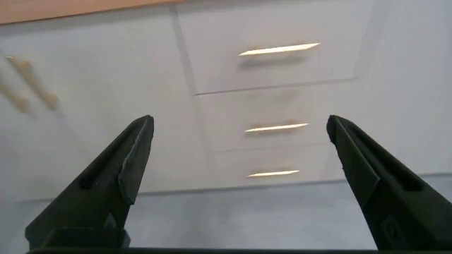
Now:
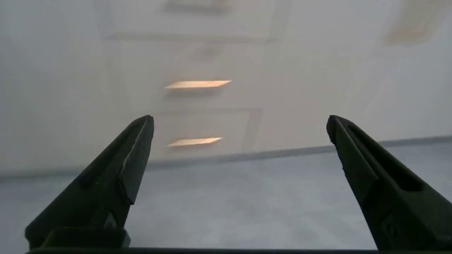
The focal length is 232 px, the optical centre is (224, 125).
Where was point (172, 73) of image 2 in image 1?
[254, 117]
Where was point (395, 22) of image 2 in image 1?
out of view
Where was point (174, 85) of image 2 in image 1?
[252, 129]
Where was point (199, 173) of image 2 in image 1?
[277, 199]
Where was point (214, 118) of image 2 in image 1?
[294, 152]
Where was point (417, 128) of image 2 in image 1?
out of view
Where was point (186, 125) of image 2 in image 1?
[265, 159]
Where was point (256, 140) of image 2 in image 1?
hidden
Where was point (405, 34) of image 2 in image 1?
out of view
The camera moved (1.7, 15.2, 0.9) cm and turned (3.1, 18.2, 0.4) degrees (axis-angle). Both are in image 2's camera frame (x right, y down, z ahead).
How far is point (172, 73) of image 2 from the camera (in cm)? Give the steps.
In image 1: (254, 117)
Lens distortion: small
With the camera's turn undone = (254, 117) rotated by (-3.1, -18.2, -0.4) degrees = (180, 130)
Parallax in y = 130 − 73 = 57 px
Pixels from centre = 130 − 125 = 5 px
Depth = (focal length × move down − pixels from centre × move ahead) / parallax = (232 × 15.2 − 5 × 0.9) / 57 = (3526.4 − 4.5) / 57 = 3521.9 / 57 = 61.8 cm
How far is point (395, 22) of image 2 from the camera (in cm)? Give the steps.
In image 1: out of view, so can't triangulate
Depth by eye ≈ 70.8 cm
